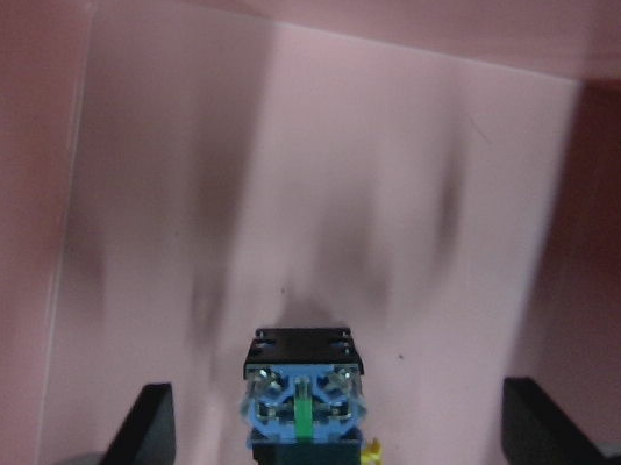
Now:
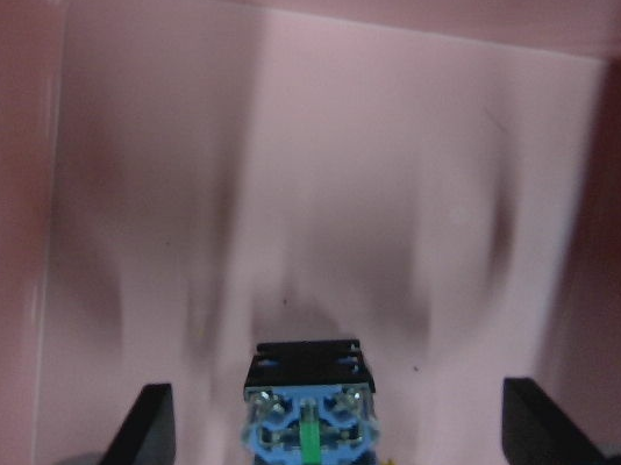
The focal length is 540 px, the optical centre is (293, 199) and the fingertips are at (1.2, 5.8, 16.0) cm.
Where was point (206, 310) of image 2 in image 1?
[209, 298]
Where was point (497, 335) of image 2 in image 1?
[476, 330]
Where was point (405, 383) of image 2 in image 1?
[390, 369]
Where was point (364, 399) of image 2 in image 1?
[353, 379]
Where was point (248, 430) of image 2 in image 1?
[247, 404]
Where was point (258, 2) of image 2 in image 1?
[270, 16]
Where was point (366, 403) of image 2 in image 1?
[355, 383]
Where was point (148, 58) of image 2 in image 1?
[167, 65]
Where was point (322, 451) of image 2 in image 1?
[314, 426]
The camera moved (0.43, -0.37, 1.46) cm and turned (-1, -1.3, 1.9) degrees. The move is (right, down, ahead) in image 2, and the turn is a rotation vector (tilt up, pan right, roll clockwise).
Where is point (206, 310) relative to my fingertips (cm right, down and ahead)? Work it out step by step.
Match in image 1: (209, 298)
Lens distortion: small
With the camera's turn undone = (209, 298) rotated by (1, 1.3, -1.9) degrees = (225, 290)
Shift in y = 290 - 310 = -20 px
Pixels from centre = 290 - 199 = 91 px
Depth = (focal length * move down - pixels from centre * move ahead) / shift = (540 * (-0.37) - 91 * 1.46) / (-20) = (-199.8 - 132.86) / (-20) = -332.66 / (-20) = 16.6 cm
Right of the camera = (x - centre x) * depth / focal length = (206 - 293) * 16.6 / 540 = -2.7 cm
Down from the camera = (y - centre y) * depth / focal length = (310 - 199) * 16.6 / 540 = 3.4 cm
From the fingertips = (right, down, depth) - fingertips = (-2.7, 3.4, 16.6) - (1.2, 5.8, 16.0) = (-3.9, -2.4, 0.6) cm
Is that point where the fingertips would close? no
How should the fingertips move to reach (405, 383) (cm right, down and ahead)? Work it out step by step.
Match in image 1: (390, 369)
Lens distortion: small
With the camera's turn undone = (390, 369) rotated by (1, 1.3, -1.9) degrees = (408, 356)
Shift in y = 356 - 383 = -27 px
Pixels from centre = 356 - 199 = 157 px
Depth = (focal length * move down - pixels from centre * move ahead) / shift = (540 * (-0.37) - 157 * 1.46) / (-27) = (-199.8 - 229.22) / (-27) = -429.02 / (-27) = 15.9 cm
Right of the camera = (x - centre x) * depth / focal length = (405 - 293) * 15.9 / 540 = 3.3 cm
Down from the camera = (y - centre y) * depth / focal length = (383 - 199) * 15.9 / 540 = 5.4 cm
From the fingertips = (right, down, depth) - fingertips = (3.3, 5.4, 15.9) - (1.2, 5.8, 16.0) = (2.1, -0.4, -0.1) cm
Is that point where the fingertips would close? maybe
